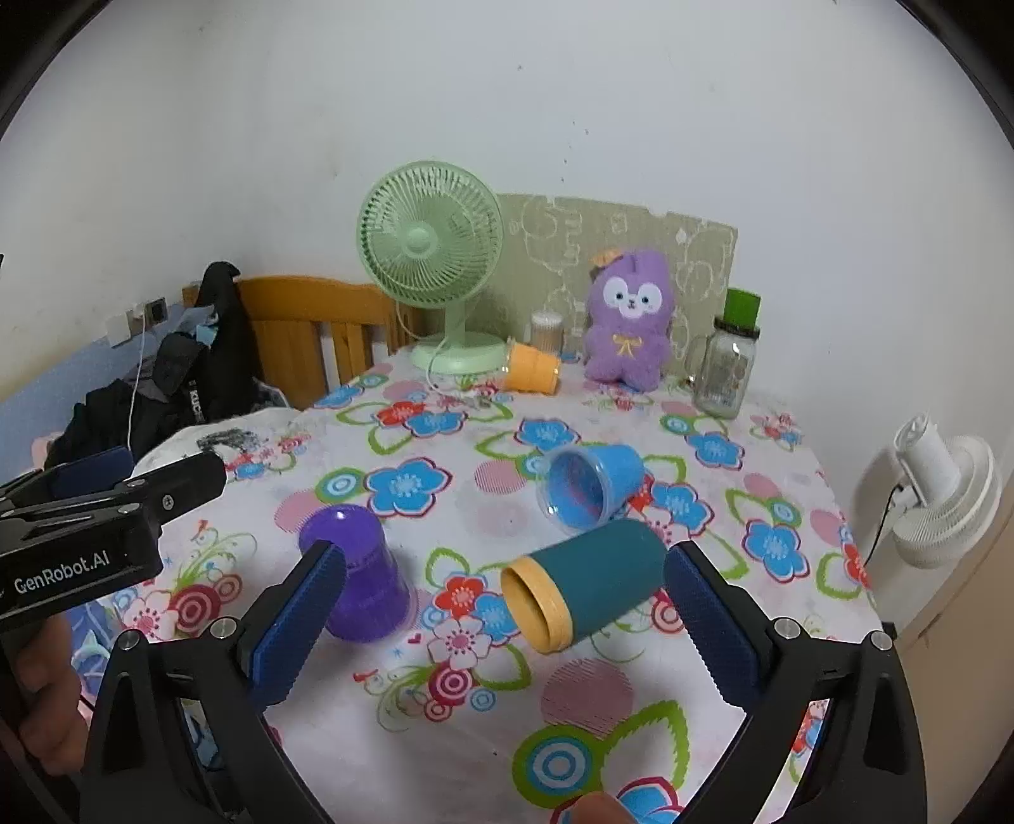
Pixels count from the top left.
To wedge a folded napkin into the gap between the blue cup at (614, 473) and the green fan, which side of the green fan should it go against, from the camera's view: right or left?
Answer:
Right.
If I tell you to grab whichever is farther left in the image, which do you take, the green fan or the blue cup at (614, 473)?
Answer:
The green fan.
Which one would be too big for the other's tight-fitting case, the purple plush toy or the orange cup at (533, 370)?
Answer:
The purple plush toy.
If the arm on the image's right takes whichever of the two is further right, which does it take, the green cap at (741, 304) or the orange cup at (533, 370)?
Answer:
The green cap.
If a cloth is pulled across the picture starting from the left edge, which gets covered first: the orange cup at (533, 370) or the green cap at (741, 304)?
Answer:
The orange cup.
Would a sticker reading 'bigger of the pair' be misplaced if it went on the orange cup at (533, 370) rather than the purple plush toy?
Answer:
Yes.
